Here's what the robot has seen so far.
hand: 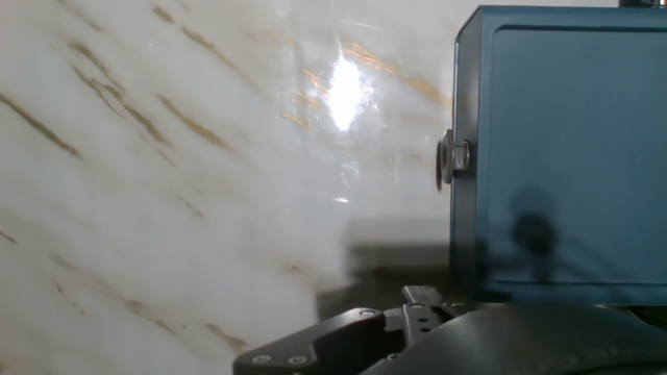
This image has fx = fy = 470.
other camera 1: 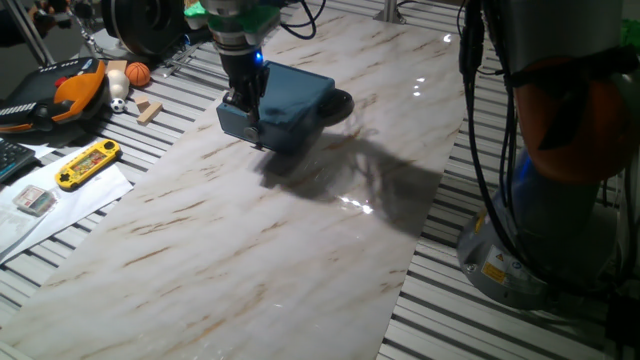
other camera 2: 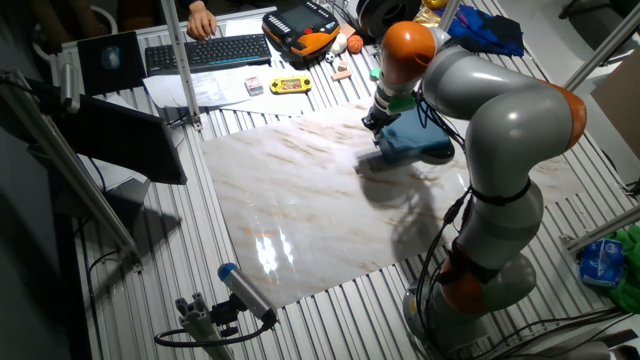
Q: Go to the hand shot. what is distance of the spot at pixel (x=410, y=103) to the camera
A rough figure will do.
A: 39 cm
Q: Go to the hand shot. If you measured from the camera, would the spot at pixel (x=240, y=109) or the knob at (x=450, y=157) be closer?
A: The knob at (x=450, y=157)
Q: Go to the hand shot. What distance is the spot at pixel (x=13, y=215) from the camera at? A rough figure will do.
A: 40 cm
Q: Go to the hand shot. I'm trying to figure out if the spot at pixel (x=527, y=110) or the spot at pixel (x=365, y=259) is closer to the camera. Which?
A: The spot at pixel (x=527, y=110)
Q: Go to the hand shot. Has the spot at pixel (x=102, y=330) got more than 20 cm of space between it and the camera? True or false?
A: True
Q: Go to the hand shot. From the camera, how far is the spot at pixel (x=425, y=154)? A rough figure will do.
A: 40 cm
